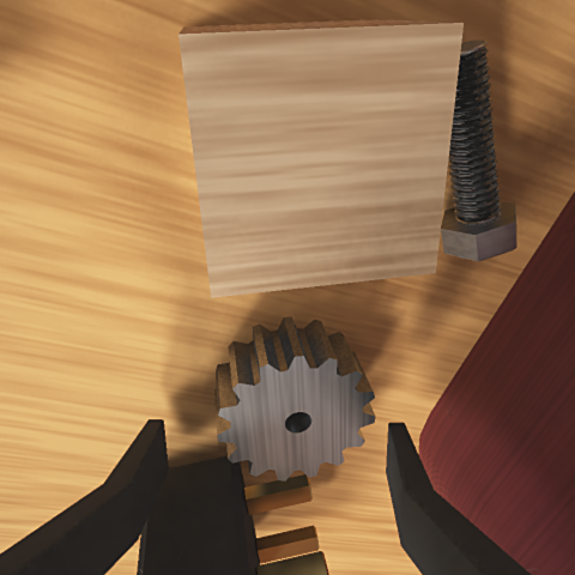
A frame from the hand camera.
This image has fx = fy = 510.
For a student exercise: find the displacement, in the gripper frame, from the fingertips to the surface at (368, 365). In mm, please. Right 24mm; up 15mm; forward 17mm.
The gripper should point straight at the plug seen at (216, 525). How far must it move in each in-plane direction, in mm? Left 14mm; down 14mm.
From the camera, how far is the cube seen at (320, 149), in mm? Approximately 73mm.
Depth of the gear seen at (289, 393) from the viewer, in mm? Approximately 119mm.
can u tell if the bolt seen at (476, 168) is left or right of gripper Right.
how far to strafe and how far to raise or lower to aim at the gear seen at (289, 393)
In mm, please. Right 4mm; up 18mm.
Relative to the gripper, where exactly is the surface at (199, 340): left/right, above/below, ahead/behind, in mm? Left 19mm; up 26mm; forward 6mm.
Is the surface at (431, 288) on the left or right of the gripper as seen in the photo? Right.
